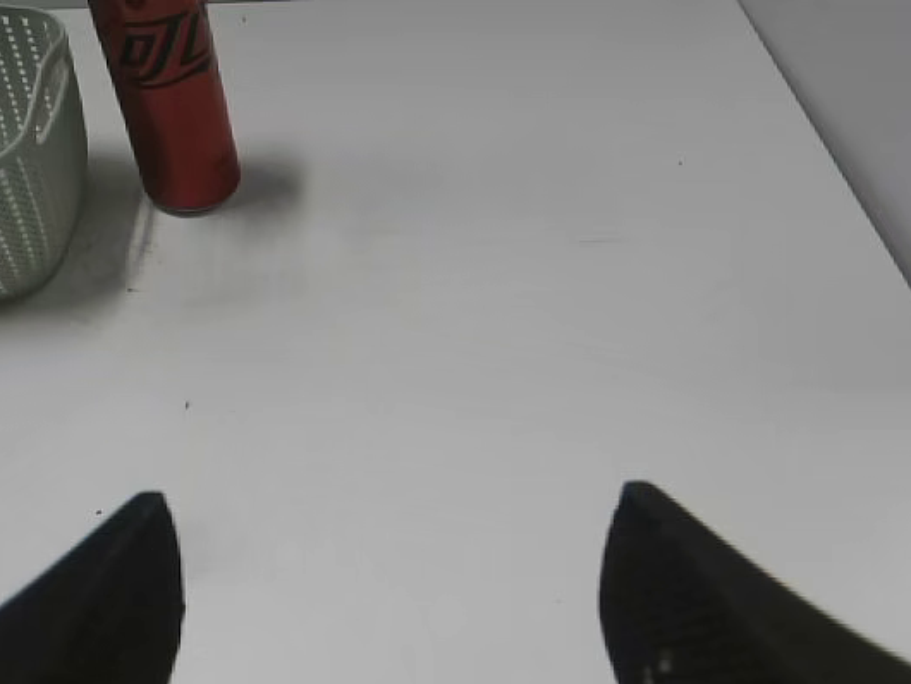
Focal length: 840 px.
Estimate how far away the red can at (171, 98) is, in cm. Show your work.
Actual size ≈ 5.8 cm
Opposite edges: (122, 114), (221, 84)
Apparent size = √((221 - 122)² + (114 - 84)²) = 103 px
Depth = focal length × actual size / apparent size = 840 × 5.8 / 103 = 47.3 cm
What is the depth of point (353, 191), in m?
0.53
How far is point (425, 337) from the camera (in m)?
0.45
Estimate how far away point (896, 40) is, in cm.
47.5
